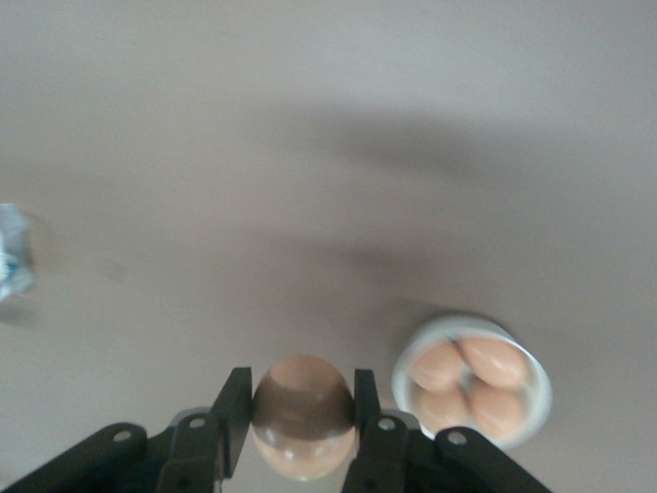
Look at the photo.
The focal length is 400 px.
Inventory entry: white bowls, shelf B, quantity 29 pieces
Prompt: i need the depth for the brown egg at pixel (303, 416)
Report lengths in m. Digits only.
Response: 0.144

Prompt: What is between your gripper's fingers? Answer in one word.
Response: Egg

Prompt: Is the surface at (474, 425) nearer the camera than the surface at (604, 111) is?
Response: no

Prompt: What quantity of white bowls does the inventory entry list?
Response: 29 pieces

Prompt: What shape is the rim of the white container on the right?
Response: The rim of the white container is round.

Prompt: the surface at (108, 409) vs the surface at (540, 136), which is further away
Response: surface at (108, 409)

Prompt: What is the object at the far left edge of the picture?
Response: A crinkled, pale blue-white item, partly cut off

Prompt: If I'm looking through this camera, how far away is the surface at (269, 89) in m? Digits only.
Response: 0.318

